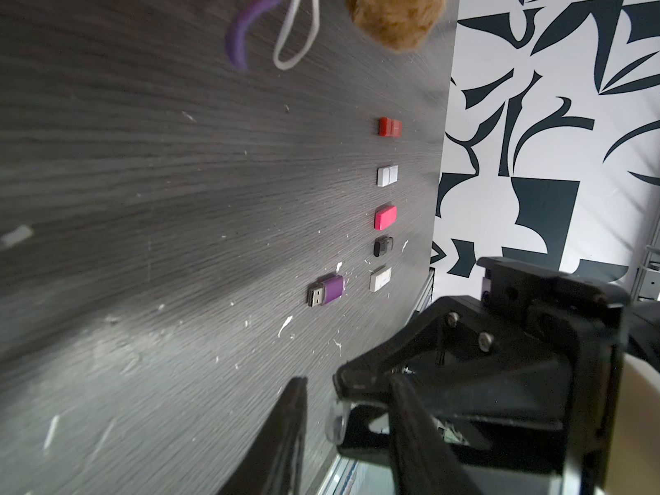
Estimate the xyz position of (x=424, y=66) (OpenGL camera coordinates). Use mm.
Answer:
(141, 251, -394)

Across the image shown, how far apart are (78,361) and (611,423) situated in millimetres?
184

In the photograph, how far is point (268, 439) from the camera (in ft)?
0.22

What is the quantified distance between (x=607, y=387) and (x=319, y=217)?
166 mm

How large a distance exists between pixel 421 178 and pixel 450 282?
1.297 ft

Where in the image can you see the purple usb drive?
[326, 291]

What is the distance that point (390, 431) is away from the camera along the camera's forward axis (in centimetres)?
9.6

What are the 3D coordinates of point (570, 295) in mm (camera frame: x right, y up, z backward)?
(95, -18, -105)

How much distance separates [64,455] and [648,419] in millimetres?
186

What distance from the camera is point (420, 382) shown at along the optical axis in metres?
0.10

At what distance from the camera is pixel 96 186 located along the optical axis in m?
0.09

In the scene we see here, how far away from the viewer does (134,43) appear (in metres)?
0.09

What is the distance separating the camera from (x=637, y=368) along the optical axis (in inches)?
3.60

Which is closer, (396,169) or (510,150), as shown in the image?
(396,169)

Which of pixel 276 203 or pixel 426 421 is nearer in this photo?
pixel 426 421

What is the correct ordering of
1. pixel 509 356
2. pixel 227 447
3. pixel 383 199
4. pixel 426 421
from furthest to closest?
pixel 383 199
pixel 227 447
pixel 509 356
pixel 426 421

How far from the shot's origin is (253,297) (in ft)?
0.51

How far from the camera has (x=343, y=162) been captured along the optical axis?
8.75 inches
